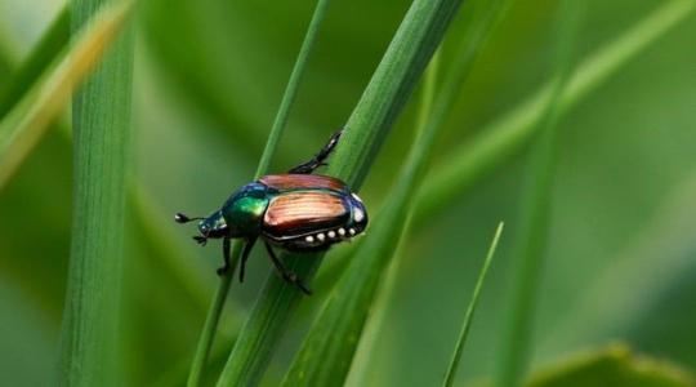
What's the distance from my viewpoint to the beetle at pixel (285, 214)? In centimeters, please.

10.9 cm

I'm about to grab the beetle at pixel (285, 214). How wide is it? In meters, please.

0.008 m

